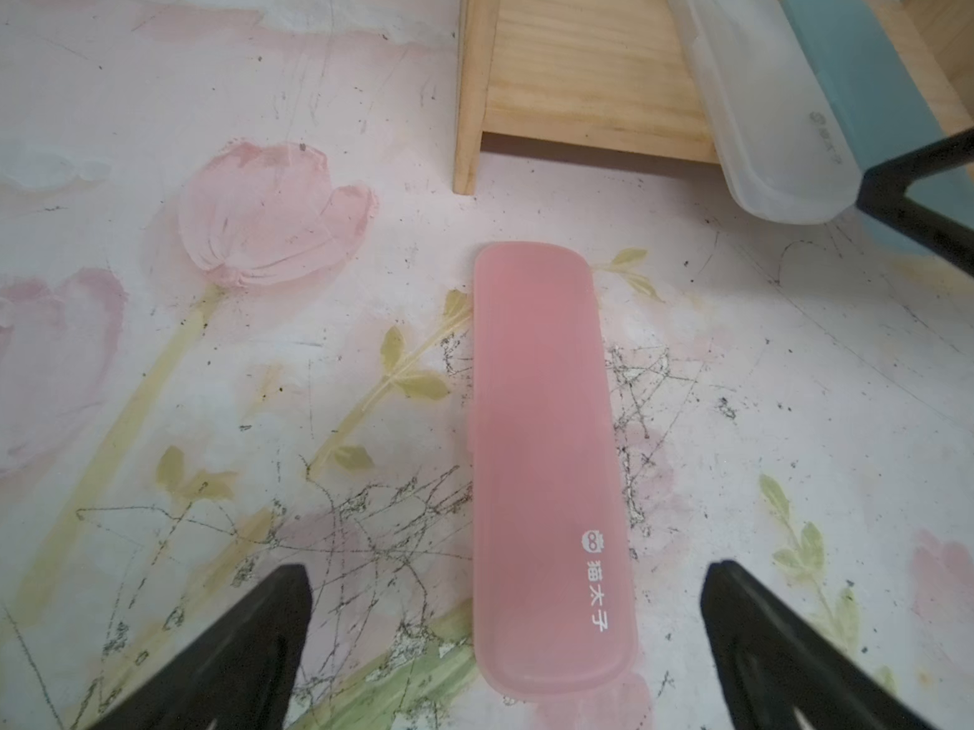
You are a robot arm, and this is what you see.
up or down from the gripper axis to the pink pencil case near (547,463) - down
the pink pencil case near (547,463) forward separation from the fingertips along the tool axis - 10.2 centimetres
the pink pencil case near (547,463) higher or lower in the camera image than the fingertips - higher
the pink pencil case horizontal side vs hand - right
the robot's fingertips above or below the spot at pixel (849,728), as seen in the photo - above
